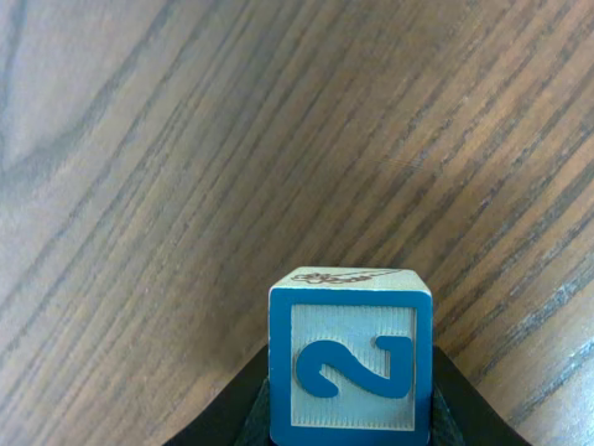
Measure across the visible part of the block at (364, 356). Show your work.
True span ~ 2.9 cm
Endpoints: (269, 356), (431, 356)
Apparent span = 431 - 269 = 162 px
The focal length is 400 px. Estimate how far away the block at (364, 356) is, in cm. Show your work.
Distance from the camera = focal length * true span / apparent span = 400 * 2.9 / 162 = 7.2 cm
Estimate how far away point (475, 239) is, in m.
0.096
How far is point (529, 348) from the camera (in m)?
0.092
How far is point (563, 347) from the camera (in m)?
0.090
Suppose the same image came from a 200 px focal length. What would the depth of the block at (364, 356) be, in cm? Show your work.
Distance from the camera = focal length * true span / apparent span = 200 * 2.9 / 162 = 3.6 cm
